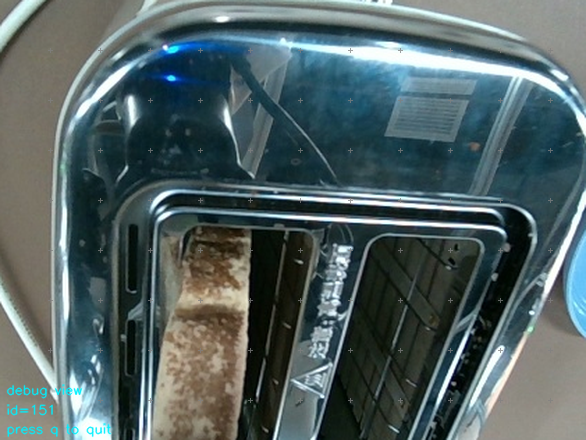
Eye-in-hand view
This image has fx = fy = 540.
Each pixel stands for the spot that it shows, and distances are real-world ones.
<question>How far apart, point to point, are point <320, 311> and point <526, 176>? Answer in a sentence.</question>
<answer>The direct distance between point <320, 311> and point <526, 176> works out to 6.8 cm.</answer>
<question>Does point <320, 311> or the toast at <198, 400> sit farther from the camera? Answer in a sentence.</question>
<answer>Of point <320, 311> and the toast at <198, 400>, the one with the larger depth is point <320, 311>.</answer>
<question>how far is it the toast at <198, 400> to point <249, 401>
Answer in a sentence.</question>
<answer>Measured point to point, the toast at <198, 400> and point <249, 401> are 8.1 cm apart.</answer>
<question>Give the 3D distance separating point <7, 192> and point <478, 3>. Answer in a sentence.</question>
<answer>A straight line from point <7, 192> to point <478, 3> would be 28.8 cm long.</answer>
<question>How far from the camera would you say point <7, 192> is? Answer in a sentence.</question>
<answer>In camera coordinates, point <7, 192> has a depth of 30.1 cm.</answer>
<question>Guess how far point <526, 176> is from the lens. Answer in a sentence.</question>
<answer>Measured from the camera, point <526, 176> is 15.3 cm away.</answer>
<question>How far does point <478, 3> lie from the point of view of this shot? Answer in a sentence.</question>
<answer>The range from the camera to point <478, 3> is 32.0 cm.</answer>
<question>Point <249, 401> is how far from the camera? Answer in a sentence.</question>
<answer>The z-distance from the camera to point <249, 401> is 19.5 cm.</answer>
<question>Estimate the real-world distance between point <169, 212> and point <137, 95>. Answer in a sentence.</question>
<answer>As the crow flies, point <169, 212> to point <137, 95> is 3.0 cm.</answer>
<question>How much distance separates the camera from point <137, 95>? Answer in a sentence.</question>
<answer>Relative to the camera, point <137, 95> sits at a depth of 12.3 cm.</answer>
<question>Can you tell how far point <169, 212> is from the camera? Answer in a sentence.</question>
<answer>Point <169, 212> is at a depth of 13.7 cm.</answer>
